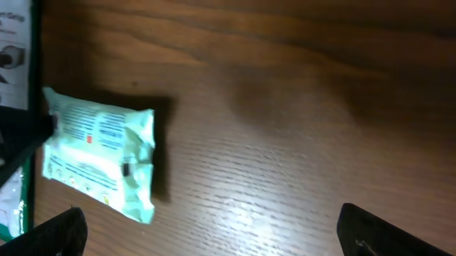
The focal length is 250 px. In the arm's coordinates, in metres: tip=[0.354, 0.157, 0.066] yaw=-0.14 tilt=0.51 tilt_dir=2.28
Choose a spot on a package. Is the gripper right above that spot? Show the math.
Package: pixel (0, 61)
Where the gripper would land: (251, 180)
Error right in the image ≈ -0.233 m
Error up in the image ≈ 0.089 m
Image right, in the arm's axes = (cos(yaw), sin(yaw)) = (cos(-0.14), sin(-0.14)) = (0.990, -0.140)
Image up, in the arm's axes = (-sin(yaw), cos(yaw)) = (0.140, 0.990)
Move = error right · image right + error up · image up = -0.233 · (0.990, -0.140) + 0.089 · (0.140, 0.990) = (-0.218, 0.121) m
Goal = tip + move = (0.354, 0.157) + (-0.218, 0.121) = (0.136, 0.278) m
Distance to move = √((-0.218)² + 0.121²) = 0.249 m
Lined up (within 0.02 m)? 0.249 ≥ 0.02, so no
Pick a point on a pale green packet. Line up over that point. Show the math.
Pale green packet: pixel (99, 147)
Where the gripper would land: (251, 180)
Error right in the image ≈ -0.112 m
Error up in the image ≈ 0.018 m
Image right, in the arm's axes = (cos(yaw), sin(yaw)) = (cos(-0.14), sin(-0.14)) = (0.990, -0.140)
Image up, in the arm's axes = (-sin(yaw), cos(yaw)) = (0.140, 0.990)
Move = error right · image right + error up · image up = -0.112 · (0.990, -0.140) + 0.018 · (0.140, 0.990) = (-0.108, 0.034) m
Goal = tip + move = (0.354, 0.157) + (-0.108, 0.034) = (0.246, 0.191) m
Distance to move = √((-0.108)² + 0.034²) = 0.113 m
Lined up before moving (within 0.02 m)? 0.113 ≥ 0.02, so no
